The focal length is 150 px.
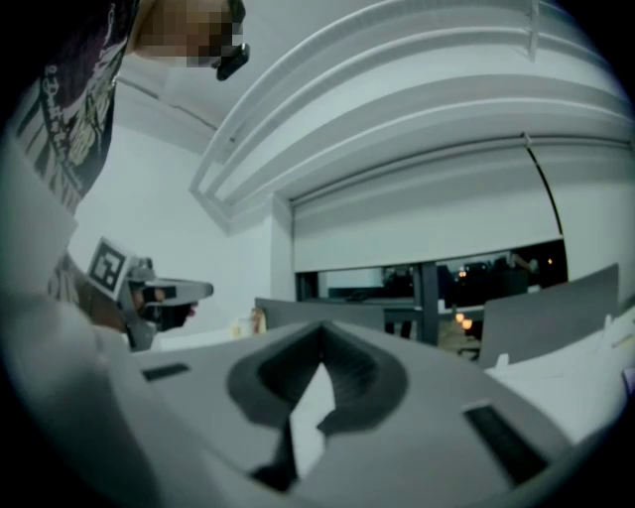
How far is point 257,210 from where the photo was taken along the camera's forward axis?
1241 mm

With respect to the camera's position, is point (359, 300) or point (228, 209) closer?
point (359, 300)

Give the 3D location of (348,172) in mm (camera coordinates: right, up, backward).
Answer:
(183, 516, -908)

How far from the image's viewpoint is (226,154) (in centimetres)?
164.4

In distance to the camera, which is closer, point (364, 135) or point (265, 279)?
point (364, 135)

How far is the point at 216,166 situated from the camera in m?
1.479

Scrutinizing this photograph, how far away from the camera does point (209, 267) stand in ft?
4.221

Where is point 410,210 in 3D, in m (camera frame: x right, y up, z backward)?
(0.484, 0.215, -0.727)

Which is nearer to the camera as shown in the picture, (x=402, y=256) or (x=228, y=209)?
(x=402, y=256)

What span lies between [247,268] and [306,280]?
51.7cm

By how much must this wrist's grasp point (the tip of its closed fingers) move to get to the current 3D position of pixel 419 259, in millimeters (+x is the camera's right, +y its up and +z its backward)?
(504, 7, -570)

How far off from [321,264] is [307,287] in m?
0.279

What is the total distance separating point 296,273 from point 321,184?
2.342 feet

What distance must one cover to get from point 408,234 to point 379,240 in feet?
0.525

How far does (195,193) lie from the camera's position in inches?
49.46

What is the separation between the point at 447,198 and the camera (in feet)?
2.014

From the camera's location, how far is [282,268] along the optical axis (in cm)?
108.8

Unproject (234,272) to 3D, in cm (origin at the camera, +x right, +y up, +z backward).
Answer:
(-85.1, -21.6, -134.6)

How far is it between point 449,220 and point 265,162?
1296 millimetres

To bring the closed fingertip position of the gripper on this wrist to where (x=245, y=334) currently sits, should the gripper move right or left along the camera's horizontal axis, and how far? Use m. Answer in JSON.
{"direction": "left", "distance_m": 0.420}

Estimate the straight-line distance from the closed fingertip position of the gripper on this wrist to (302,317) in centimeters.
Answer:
64.5

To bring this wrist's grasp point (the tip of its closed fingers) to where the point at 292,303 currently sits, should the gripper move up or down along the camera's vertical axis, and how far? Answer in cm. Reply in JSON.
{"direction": "down", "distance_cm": 21.5}

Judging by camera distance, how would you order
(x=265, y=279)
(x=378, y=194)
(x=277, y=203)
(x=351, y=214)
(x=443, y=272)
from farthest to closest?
(x=277, y=203)
(x=265, y=279)
(x=351, y=214)
(x=378, y=194)
(x=443, y=272)

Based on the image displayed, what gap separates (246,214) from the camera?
136.0cm

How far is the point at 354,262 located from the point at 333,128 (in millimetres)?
834

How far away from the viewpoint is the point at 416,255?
687 mm

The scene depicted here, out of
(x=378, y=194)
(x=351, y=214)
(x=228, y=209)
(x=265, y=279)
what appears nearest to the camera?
(x=378, y=194)
